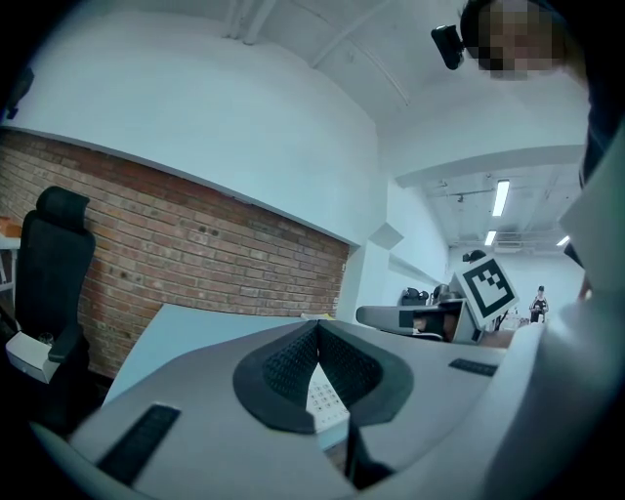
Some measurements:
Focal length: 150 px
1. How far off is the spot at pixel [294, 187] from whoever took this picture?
Approximately 34.5 inches
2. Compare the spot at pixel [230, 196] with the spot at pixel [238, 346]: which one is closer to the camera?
The spot at pixel [238, 346]
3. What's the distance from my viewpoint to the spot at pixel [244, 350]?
Approximately 2.5 inches
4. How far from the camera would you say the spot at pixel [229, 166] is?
Approximately 25.7 inches
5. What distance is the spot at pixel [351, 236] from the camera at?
Approximately 46.0 inches
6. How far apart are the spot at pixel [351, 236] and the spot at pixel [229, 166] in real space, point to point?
Approximately 37.8 inches
